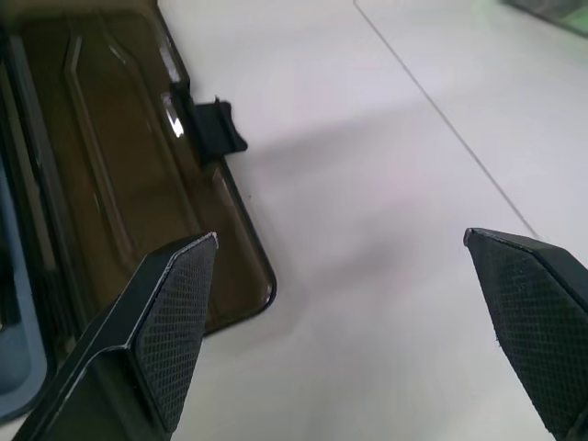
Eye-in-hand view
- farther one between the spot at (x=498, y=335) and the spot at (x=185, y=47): the spot at (x=185, y=47)
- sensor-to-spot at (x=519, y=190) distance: 0.237 metres
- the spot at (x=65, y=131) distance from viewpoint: 0.172 metres
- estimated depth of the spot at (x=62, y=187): 0.159 metres
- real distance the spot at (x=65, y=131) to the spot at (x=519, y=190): 0.268 metres
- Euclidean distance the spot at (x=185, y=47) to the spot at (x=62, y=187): 0.111 metres
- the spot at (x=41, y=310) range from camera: 0.134 metres
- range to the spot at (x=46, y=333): 0.132 metres
